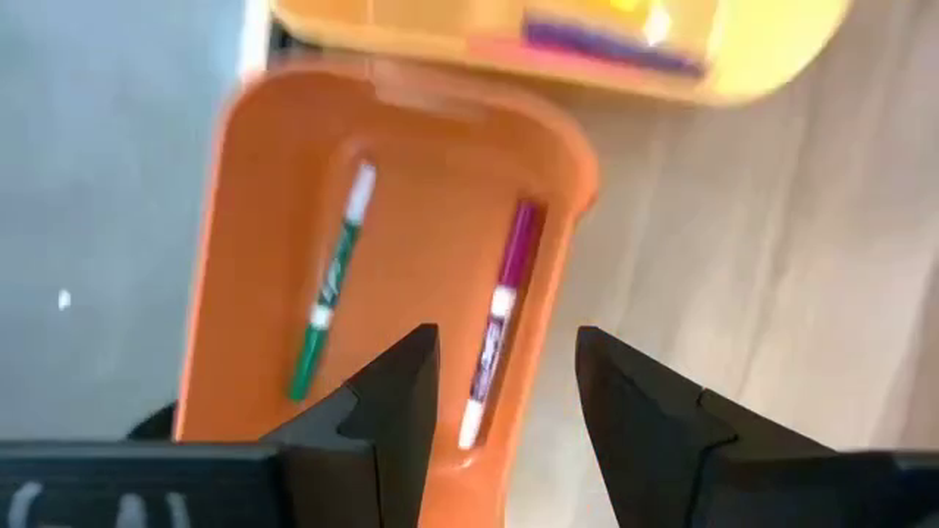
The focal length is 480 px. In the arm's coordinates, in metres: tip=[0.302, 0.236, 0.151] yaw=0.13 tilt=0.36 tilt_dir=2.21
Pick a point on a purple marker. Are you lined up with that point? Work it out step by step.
Purple marker: pixel (499, 317)
Where the gripper would land: (537, 306)
Offset right in the picture ≈ -0.021 m
Offset up in the picture ≈ -0.009 m
Picture right, in the arm's axes = (cos(yaw), sin(yaw)) = (cos(0.13), sin(0.13)) = (0.992, 0.130)
Picture up, in the arm's axes = (-sin(yaw), cos(yaw)) = (-0.130, 0.992)
Move = offset right · picture right + offset up · picture up = -0.021 · (0.992, 0.130) + (-0.009) · (-0.130, 0.992) = (-0.020, -0.012) m
New position = tip + move = (0.302, 0.236) + (-0.020, -0.012) = (0.282, 0.224) m
Length of the move = √((-0.020)² + (-0.012)²) = 0.023 m
Lined up (within 0.02 m)? 0.023 ≥ 0.02, so no
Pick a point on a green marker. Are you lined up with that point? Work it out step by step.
Green marker: pixel (329, 286)
Where the gripper would land: (537, 306)
Offset right in the picture ≈ -0.110 m
Offset up in the picture ≈ 0.005 m
Picture right, in the arm's axes = (cos(yaw), sin(yaw)) = (cos(0.13), sin(0.13)) = (0.992, 0.130)
Picture up, in the arm's axes = (-sin(yaw), cos(yaw)) = (-0.130, 0.992)
Move = offset right · picture right + offset up · picture up = -0.110 · (0.992, 0.130) + 0.005 · (-0.130, 0.992) = (-0.110, -0.009) m
New position = tip + move = (0.302, 0.236) + (-0.110, -0.009) = (0.192, 0.227) m
Length of the move = √((-0.110)² + (-0.009)²) = 0.110 m
Lined up (within 0.02 m)? 0.110 ≥ 0.02, so no
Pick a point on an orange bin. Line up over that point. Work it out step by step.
Orange bin: pixel (263, 220)
Where the gripper would land: (537, 306)
Offset right in the picture ≈ -0.120 m
Offset up in the picture ≈ 0.038 m
Picture right, in the arm's axes = (cos(yaw), sin(yaw)) = (cos(0.13), sin(0.13)) = (0.992, 0.130)
Picture up, in the arm's axes = (-sin(yaw), cos(yaw)) = (-0.130, 0.992)
Move = offset right · picture right + offset up · picture up = -0.120 · (0.992, 0.130) + 0.038 · (-0.130, 0.992) = (-0.124, 0.022) m
New position = tip + move = (0.302, 0.236) + (-0.124, 0.022) = (0.178, 0.258) m
Length of the move = √((-0.124)² + 0.022²) = 0.126 m
Lined up to begin with (within 0.02 m)? 0.126 ≥ 0.02, so no
